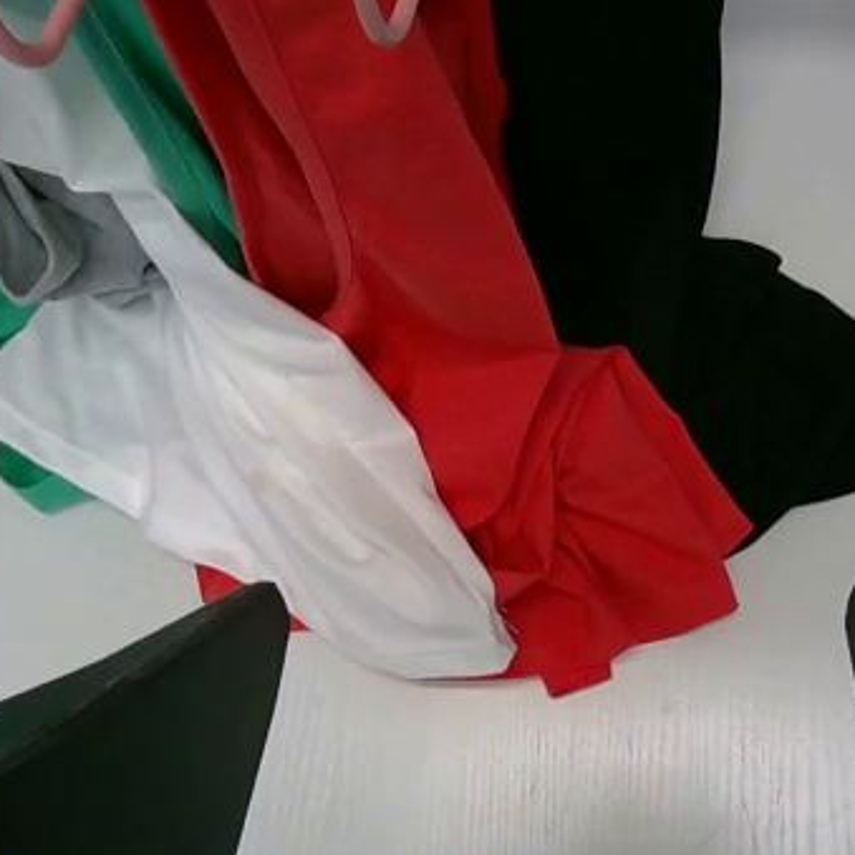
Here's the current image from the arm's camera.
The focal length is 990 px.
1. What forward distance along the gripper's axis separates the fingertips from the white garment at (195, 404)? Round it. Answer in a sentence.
Projected onto the approach axis, the distance from the fingertips to the white garment at (195, 404) comes to 22 cm.
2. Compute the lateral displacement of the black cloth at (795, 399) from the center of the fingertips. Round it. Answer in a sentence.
The left/right displacement of the black cloth at (795, 399) relative to the tool tip is 11 cm to the right.
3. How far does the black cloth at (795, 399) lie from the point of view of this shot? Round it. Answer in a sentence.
The depth of the black cloth at (795, 399) is 47 cm.
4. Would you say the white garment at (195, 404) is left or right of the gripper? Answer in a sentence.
Measured against the claw, the white garment at (195, 404) lies left.
